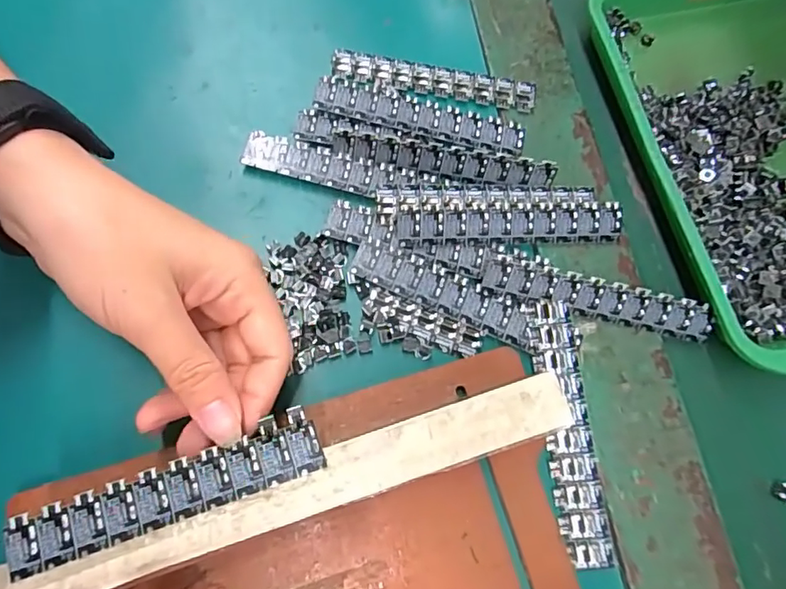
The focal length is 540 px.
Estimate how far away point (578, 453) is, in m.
0.226
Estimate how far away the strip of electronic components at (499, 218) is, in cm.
25.7
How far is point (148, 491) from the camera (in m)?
0.184
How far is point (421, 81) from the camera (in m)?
0.285
